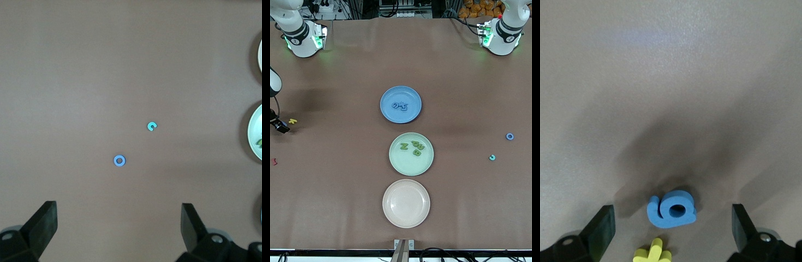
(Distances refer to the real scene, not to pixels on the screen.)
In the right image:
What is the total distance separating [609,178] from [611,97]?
5.6 cm

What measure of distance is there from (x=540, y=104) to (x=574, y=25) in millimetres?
54

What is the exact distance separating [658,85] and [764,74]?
0.067 metres

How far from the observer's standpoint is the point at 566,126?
143 mm

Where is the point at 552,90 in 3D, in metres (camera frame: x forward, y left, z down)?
(0.138, 0.074, -0.026)

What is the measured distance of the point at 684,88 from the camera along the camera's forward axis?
0.134m

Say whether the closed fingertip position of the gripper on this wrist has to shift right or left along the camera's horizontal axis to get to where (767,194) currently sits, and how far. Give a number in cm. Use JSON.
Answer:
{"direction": "right", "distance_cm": 6.8}

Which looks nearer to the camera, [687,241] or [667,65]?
[667,65]

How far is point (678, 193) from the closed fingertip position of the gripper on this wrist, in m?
0.027

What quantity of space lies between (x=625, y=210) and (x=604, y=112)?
0.072 metres

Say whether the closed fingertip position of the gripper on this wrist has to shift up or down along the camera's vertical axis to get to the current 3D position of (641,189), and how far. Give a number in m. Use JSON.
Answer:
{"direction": "up", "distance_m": 0.019}

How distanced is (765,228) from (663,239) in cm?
7.7

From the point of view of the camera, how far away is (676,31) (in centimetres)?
12.6

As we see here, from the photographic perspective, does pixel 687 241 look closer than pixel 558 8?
No

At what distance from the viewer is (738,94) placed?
0.436 feet

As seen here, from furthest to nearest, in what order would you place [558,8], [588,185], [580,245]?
[588,185]
[558,8]
[580,245]

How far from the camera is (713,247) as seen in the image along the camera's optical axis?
0.160 meters

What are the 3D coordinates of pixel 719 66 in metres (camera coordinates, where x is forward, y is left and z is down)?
(0.130, -0.031, -0.040)

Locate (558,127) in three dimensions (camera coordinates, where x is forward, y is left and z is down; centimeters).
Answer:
(14.3, 7.3, -0.2)

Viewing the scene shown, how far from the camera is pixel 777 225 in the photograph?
0.153 metres

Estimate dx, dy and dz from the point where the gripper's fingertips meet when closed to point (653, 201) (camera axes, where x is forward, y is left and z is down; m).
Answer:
(-0.019, 0.014, -0.012)

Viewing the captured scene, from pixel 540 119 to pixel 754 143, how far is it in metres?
0.142

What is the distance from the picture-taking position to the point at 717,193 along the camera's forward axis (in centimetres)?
14.9

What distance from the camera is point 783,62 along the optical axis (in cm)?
12.7

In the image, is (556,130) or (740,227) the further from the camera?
(556,130)

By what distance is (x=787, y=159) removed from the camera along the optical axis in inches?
5.56

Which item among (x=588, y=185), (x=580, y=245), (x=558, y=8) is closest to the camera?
(x=580, y=245)
